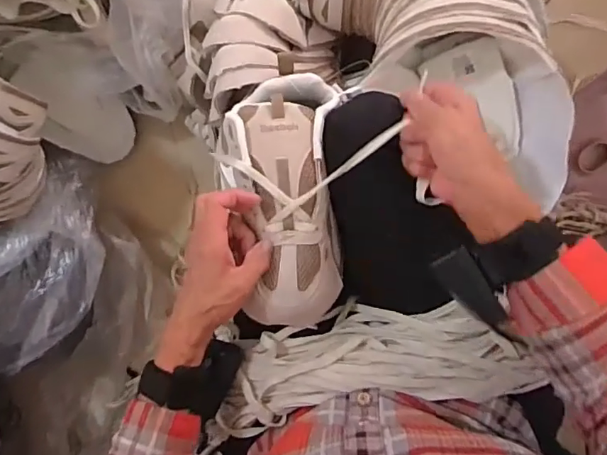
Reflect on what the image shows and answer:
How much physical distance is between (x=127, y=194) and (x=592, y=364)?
30.61 inches

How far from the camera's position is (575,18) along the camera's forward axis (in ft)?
2.71

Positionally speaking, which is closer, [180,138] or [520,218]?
[520,218]

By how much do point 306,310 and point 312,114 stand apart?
0.609 feet

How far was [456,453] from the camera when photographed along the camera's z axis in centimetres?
29.6

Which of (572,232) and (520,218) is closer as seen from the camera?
(520,218)

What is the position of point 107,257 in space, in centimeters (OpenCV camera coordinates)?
(-33.8, 5.2, 86.6)

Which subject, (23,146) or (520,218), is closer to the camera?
(520,218)

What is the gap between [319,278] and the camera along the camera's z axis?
1.580ft

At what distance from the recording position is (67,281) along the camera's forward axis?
2.676 ft

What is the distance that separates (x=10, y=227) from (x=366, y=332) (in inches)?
24.81

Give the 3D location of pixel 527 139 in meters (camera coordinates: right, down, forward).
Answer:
(0.236, -0.093, 0.528)

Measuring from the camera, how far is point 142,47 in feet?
2.37

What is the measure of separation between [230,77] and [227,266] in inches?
7.90

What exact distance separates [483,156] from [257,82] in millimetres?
245

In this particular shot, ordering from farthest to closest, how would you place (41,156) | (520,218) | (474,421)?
(41,156), (474,421), (520,218)

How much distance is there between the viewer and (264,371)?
1.562 ft

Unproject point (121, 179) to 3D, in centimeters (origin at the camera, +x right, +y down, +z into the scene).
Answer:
(-32.7, -8.6, 90.3)

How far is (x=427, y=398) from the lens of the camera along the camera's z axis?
1.457 feet

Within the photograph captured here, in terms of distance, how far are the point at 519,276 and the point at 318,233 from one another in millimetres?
181

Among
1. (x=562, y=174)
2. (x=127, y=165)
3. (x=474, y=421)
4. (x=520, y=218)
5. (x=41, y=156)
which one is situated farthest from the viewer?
(x=127, y=165)

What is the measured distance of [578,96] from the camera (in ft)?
2.62

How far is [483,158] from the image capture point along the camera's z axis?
1.239 feet
